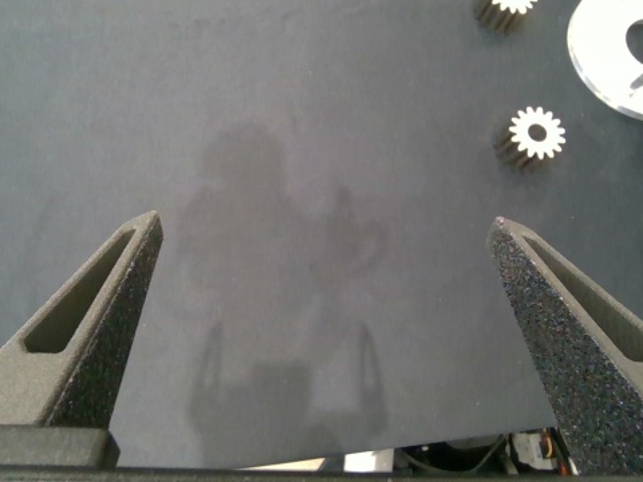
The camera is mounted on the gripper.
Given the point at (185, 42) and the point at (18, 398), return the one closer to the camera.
The point at (18, 398).
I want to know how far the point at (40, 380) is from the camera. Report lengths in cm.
6.7 centimeters.
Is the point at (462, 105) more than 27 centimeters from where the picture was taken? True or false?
True.
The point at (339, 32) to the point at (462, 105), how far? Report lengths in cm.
11.7 centimeters.
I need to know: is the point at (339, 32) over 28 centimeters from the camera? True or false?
True.
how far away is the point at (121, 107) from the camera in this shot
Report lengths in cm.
32.3 centimeters.
